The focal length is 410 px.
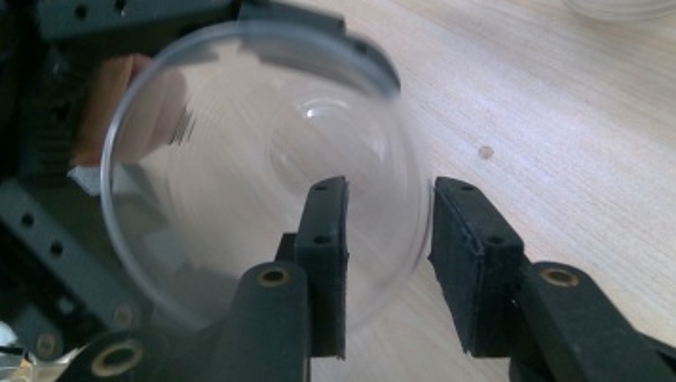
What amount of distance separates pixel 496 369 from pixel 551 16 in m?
0.150

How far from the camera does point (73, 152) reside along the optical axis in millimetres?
118

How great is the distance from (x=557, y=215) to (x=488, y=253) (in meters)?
0.097

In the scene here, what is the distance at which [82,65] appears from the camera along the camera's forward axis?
0.107 m

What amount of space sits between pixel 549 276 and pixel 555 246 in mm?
91

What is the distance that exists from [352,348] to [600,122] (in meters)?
0.136

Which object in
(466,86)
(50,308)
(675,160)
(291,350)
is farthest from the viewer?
(466,86)

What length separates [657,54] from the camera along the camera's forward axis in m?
0.150

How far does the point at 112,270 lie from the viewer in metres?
0.103

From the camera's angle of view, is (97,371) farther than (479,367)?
No

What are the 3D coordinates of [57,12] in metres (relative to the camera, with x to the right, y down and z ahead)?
(-0.065, -0.042, 0.098)

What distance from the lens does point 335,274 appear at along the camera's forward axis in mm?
74

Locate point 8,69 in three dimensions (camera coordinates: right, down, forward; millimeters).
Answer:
(-78, -29, 100)

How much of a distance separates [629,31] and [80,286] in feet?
0.678

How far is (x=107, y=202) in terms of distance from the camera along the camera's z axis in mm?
114

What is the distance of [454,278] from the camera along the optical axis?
88 mm

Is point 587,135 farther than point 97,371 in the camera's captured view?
Yes

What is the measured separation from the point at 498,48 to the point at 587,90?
1.76 inches

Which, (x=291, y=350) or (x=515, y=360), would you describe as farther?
(x=515, y=360)

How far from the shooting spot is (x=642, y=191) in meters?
0.140

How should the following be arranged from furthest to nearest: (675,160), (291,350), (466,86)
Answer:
(466,86), (675,160), (291,350)

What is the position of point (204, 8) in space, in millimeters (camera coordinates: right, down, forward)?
(-30, -41, 94)

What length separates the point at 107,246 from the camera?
0.353 ft
